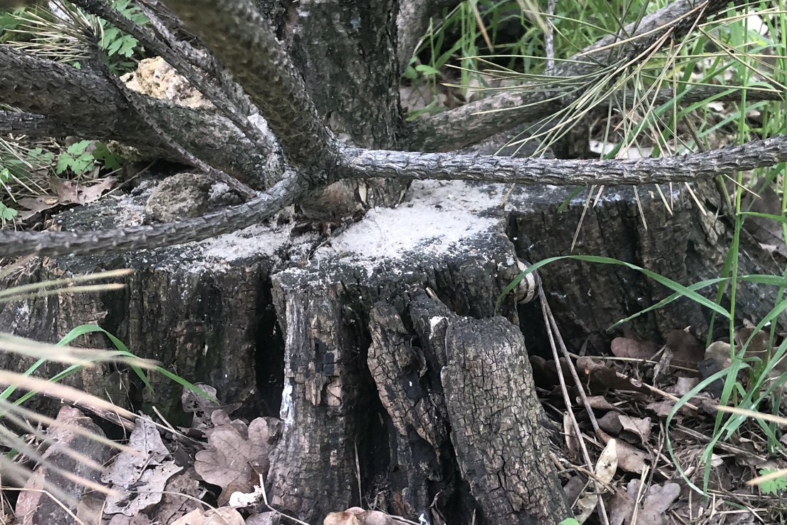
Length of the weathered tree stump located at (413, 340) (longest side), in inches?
21.1 inches

